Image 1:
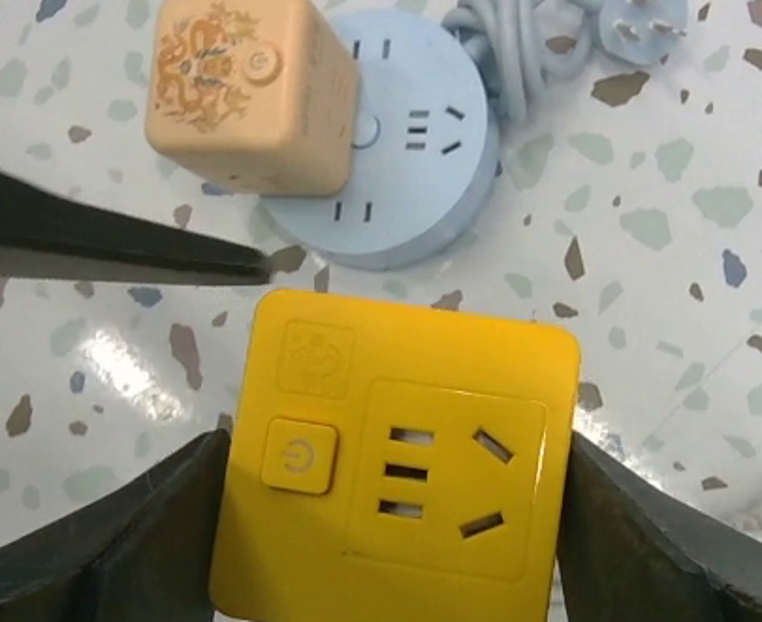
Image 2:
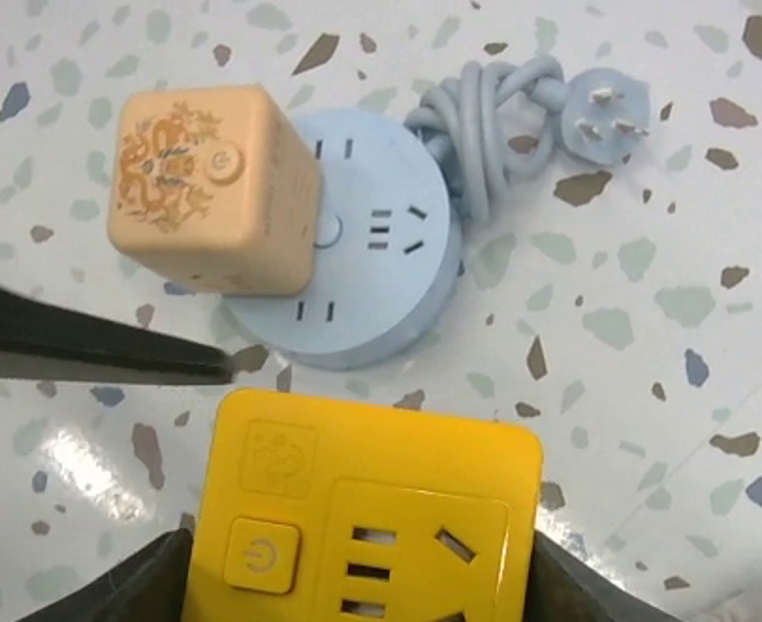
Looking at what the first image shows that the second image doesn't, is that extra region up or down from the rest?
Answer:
down
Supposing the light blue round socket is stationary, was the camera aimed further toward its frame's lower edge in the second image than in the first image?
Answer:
no
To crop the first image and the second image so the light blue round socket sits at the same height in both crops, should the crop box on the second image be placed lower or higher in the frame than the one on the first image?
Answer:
lower
